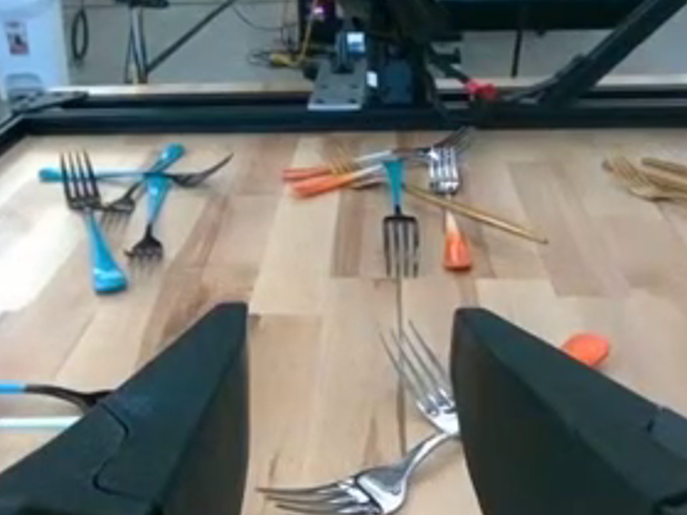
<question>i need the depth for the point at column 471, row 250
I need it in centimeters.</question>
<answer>52.3 centimeters</answer>
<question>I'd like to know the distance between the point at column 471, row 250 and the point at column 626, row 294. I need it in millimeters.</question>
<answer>99 millimeters</answer>
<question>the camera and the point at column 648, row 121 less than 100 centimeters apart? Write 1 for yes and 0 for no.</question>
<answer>1</answer>
